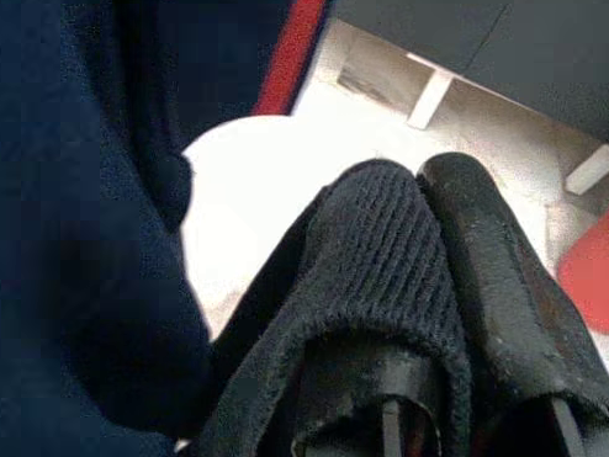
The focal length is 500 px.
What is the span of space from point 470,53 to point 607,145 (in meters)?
0.35

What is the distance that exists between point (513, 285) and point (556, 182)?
114.1 cm

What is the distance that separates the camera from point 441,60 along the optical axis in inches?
33.22

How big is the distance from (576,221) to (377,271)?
1114mm

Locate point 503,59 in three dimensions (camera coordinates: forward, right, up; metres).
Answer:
(0.806, 0.333, 0.282)

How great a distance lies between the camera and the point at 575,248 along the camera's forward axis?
884 mm

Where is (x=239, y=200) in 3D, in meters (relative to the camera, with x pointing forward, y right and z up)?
(0.869, -0.110, 0.049)

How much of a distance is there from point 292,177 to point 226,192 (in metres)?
0.12

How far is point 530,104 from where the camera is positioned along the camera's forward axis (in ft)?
2.78

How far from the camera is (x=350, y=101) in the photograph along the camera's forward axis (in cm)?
103.8

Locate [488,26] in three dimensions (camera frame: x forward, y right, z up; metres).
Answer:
(0.773, 0.296, 0.324)

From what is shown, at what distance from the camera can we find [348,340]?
0.185 feet

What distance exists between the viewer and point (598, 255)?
2.671ft

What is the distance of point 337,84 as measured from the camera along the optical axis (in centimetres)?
105.5

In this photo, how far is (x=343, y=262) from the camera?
0.06m

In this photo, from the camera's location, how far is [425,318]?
0.05m

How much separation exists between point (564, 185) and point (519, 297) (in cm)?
113.6
